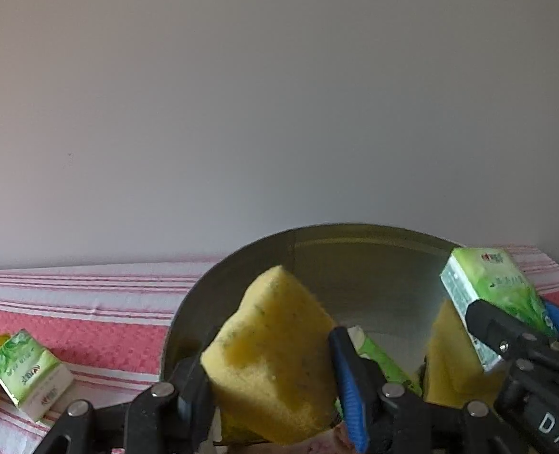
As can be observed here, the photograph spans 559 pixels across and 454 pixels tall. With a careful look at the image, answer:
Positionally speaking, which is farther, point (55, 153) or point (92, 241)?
point (92, 241)

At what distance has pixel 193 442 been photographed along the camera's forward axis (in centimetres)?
5.5

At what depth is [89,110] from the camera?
0.767ft

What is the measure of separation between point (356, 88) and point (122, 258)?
0.312 m

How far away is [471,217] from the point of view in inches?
12.92

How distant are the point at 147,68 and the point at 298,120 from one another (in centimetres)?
15.3

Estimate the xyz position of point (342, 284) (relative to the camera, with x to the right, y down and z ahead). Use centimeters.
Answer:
(5.2, 4.7, 23.5)

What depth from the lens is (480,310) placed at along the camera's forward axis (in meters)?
0.094

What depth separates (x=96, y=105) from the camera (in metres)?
0.233

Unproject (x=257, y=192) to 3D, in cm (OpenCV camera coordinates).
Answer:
(-2.2, -3.5, 29.3)

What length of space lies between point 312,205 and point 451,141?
0.587 ft

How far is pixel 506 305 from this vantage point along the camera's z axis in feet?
0.329

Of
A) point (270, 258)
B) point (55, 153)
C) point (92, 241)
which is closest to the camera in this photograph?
point (270, 258)

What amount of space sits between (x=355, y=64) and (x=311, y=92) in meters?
0.053

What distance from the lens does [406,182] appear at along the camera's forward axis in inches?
11.79

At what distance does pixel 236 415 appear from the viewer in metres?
0.074

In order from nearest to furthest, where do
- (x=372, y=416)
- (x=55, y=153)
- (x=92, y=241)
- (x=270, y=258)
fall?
(x=372, y=416), (x=270, y=258), (x=55, y=153), (x=92, y=241)

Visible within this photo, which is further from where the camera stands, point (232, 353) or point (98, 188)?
point (98, 188)

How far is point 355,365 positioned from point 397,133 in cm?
26.1

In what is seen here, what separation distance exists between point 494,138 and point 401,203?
0.158 meters

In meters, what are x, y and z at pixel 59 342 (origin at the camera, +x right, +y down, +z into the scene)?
(-0.188, 0.091, 0.182)

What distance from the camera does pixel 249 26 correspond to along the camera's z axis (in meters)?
0.218

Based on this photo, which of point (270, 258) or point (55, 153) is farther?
point (55, 153)
